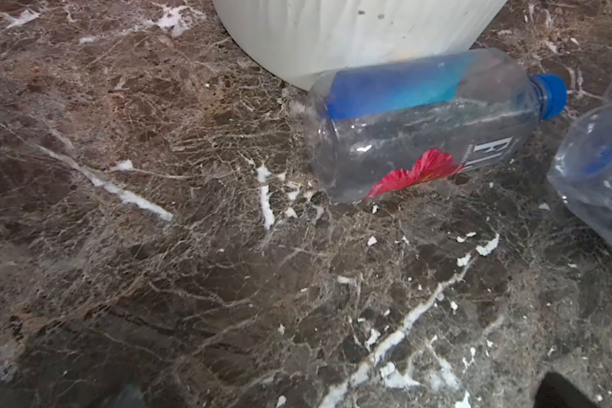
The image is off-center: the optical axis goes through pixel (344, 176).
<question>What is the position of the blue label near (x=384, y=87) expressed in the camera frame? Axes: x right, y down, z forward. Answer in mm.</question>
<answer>(26, -41, 219)</answer>
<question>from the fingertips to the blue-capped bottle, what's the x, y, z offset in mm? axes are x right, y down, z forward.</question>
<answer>(41, -73, 119)</answer>
